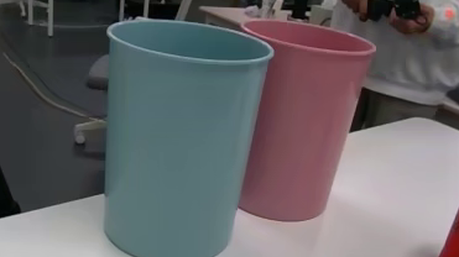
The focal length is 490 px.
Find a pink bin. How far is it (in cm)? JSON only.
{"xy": [312, 92], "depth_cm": 48.5}
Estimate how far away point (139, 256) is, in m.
0.45
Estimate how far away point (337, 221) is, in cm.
58.1
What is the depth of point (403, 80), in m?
1.14
